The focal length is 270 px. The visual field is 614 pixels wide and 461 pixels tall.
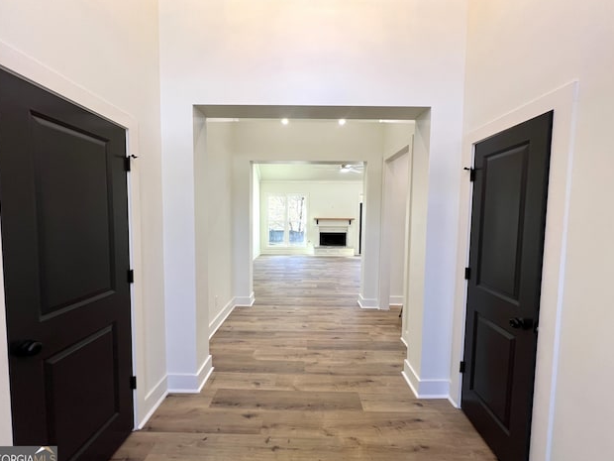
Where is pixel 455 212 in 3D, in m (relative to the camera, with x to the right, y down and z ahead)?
(1.19, -0.14, 2.17)

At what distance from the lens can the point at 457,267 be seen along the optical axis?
2.17m

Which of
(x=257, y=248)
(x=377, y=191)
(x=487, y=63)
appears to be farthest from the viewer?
(x=257, y=248)

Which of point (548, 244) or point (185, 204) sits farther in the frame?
point (185, 204)

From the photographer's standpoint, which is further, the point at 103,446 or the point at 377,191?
the point at 377,191

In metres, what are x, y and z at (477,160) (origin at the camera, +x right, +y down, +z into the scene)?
(1.23, -0.51, 1.95)

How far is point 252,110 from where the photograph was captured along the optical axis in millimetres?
2200

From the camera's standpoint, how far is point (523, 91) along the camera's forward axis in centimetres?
154

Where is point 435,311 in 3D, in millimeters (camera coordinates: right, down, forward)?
(1057, 670, 2224)

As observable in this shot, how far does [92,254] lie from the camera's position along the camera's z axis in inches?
57.6

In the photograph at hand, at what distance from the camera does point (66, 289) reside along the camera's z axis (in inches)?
51.3

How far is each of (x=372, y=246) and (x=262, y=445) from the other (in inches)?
121

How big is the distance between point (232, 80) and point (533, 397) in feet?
9.15

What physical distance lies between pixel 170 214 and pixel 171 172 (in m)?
0.33

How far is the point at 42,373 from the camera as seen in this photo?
1171 mm

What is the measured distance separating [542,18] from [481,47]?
1.71ft

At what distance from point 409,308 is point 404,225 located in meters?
1.98

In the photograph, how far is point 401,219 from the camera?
4.21 m

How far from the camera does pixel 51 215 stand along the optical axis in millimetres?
1206

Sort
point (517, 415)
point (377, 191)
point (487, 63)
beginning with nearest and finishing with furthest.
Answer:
point (517, 415), point (487, 63), point (377, 191)

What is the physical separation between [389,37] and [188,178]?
6.27 feet

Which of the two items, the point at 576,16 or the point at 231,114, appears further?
the point at 231,114

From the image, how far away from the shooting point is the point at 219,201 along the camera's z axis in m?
3.63
